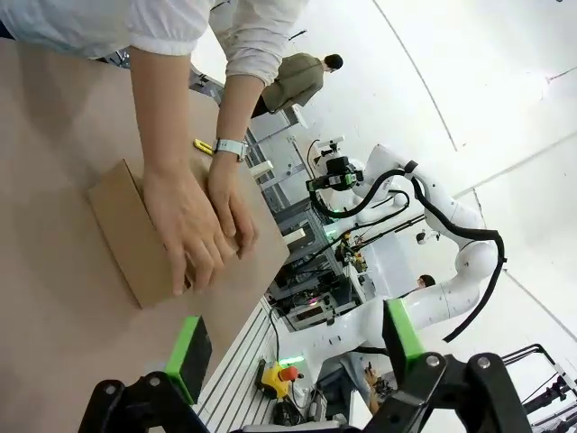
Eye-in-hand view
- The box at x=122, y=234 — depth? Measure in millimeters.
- 385 mm
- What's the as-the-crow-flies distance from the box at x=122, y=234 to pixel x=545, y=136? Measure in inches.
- 201.8 in
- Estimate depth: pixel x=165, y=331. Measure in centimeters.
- 42.1 cm
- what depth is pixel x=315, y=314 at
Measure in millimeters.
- 2865 mm
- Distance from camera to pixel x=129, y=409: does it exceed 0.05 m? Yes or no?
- yes
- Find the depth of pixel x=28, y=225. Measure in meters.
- 0.278 m
